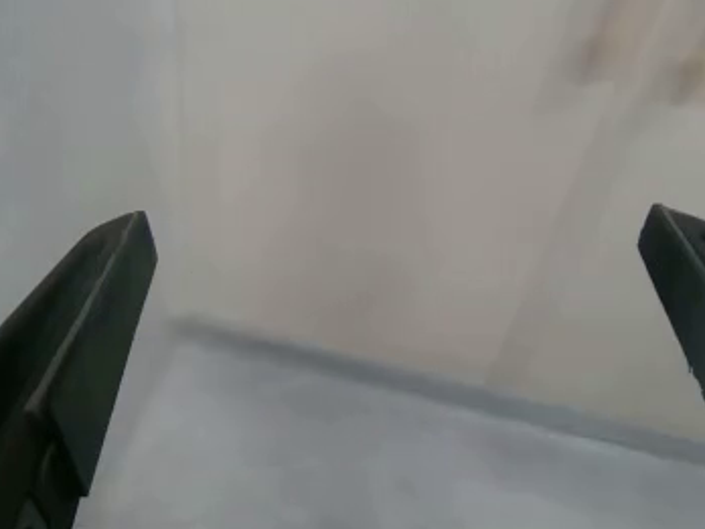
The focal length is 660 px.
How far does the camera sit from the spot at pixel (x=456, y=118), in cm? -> Approximately 58.7 centimeters.
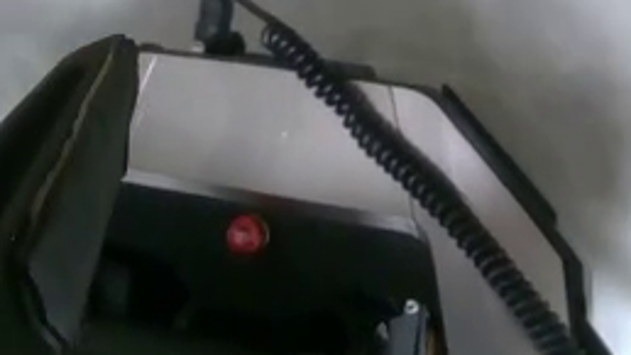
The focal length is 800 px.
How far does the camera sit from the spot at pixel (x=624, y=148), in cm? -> Approximately 69.7 centimeters.
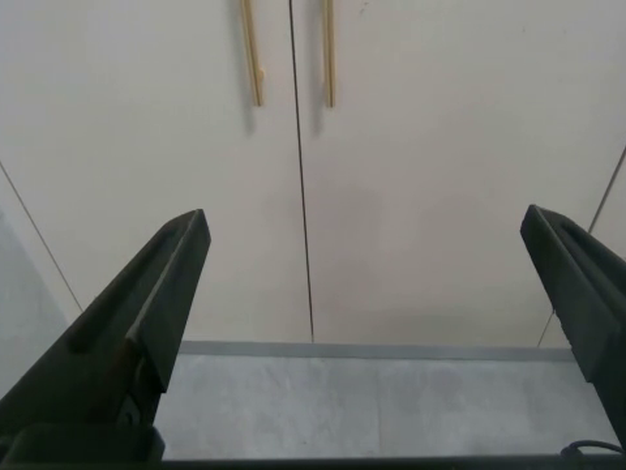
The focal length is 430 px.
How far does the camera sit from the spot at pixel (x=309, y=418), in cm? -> Approximately 75.4 centimeters.
